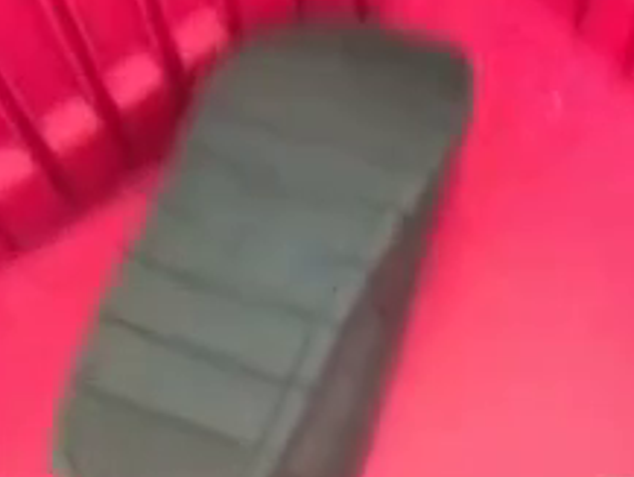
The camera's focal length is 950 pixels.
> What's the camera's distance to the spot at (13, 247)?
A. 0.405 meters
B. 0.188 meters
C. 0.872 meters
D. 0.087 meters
A
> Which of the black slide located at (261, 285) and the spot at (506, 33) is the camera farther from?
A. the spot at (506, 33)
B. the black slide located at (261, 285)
A
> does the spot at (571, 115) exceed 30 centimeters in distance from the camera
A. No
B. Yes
B
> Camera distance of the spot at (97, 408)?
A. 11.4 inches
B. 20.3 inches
A
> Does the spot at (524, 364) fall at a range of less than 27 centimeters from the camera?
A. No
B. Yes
A
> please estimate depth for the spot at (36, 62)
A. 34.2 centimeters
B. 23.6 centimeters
A
